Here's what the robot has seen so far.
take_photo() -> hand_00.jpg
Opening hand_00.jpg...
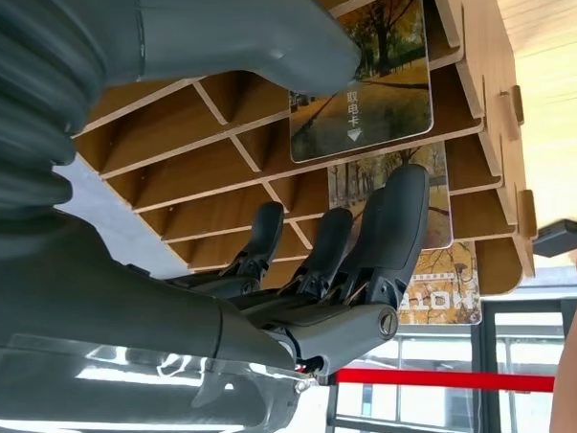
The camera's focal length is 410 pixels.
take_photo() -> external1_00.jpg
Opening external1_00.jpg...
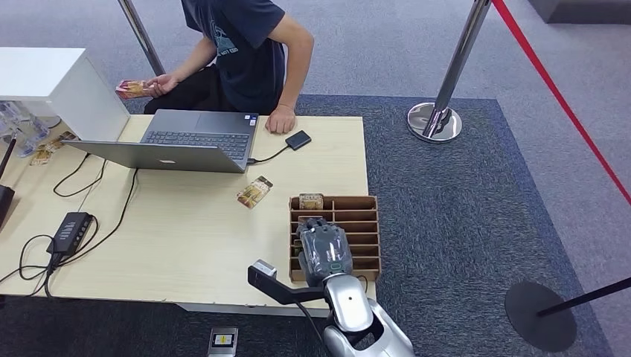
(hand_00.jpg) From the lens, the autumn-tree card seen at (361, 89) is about 140 mm away.
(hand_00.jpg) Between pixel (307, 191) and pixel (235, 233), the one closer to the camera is pixel (307, 191).
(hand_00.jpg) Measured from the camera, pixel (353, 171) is 186 mm away.
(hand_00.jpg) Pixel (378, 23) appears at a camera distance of 139 mm.
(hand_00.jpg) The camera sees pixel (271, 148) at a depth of 201 mm.
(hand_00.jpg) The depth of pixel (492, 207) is 171 mm.
